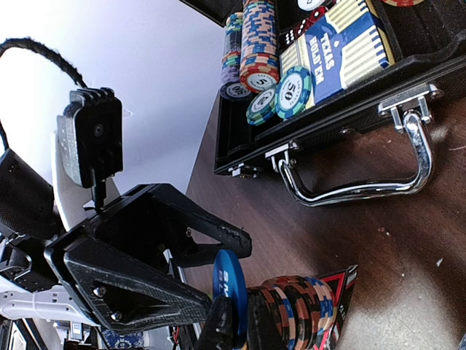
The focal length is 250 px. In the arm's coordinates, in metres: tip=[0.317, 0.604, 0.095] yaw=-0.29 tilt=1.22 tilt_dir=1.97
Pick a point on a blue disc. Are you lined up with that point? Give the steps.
Blue disc: at (228, 284)
Spot straight below the gripper: (343, 289)
Gap right in the image ~ 0.001 m
Gap up in the image ~ 0.010 m
Image right, in the arm's axes = (cos(yaw), sin(yaw)) = (cos(-0.29), sin(-0.29)) = (0.958, -0.286)
Image up, in the arm's axes = (-sin(yaw), cos(yaw)) = (0.286, 0.958)
Move = gap right * image right + gap up * image up = 0.001 * (0.958, -0.286) + 0.010 * (0.286, 0.958) = (0.004, 0.009) m
New position = tip + move = (0.317, 0.604) + (0.004, 0.009) = (0.321, 0.613) m
Length of the move = sqrt(0.004**2 + 0.009**2) = 0.010 m
Lined up (within 0.02 m)? 0.010 < 0.02, so yes
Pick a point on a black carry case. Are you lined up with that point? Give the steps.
Black carry case: at (426, 32)
Spot straight below the gripper: (343, 289)
Gap right in the image ~ 0.097 m
Gap up in the image ~ 0.121 m
Image right, in the arm's axes = (cos(yaw), sin(yaw)) = (cos(-0.29), sin(-0.29)) = (0.958, -0.286)
Image up, in the arm's axes = (-sin(yaw), cos(yaw)) = (0.286, 0.958)
Move = gap right * image right + gap up * image up = 0.097 * (0.958, -0.286) + 0.121 * (0.286, 0.958) = (0.128, 0.088) m
New position = tip + move = (0.317, 0.604) + (0.128, 0.088) = (0.445, 0.692) m
Length of the move = sqrt(0.128**2 + 0.088**2) = 0.155 m
Lined up (within 0.02 m)? 0.155 >= 0.02, so no
